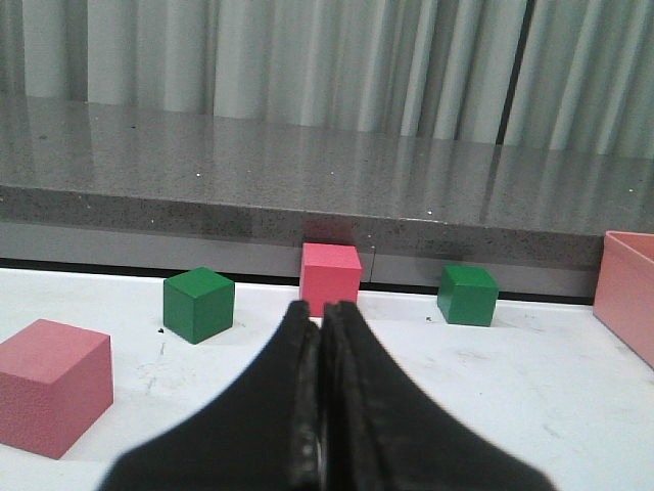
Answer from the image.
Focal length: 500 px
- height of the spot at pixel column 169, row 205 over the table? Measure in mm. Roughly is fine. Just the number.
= 88
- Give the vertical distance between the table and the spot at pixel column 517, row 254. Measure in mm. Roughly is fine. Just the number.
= 62
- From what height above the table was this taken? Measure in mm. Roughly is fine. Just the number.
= 273
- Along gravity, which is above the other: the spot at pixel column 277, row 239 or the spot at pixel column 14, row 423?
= spot at pixel column 277, row 239
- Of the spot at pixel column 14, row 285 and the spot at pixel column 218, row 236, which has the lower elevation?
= spot at pixel column 14, row 285
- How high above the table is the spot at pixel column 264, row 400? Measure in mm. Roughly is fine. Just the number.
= 223
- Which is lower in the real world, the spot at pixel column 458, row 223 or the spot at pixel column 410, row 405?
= spot at pixel column 458, row 223
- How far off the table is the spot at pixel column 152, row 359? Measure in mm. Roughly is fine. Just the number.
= 0
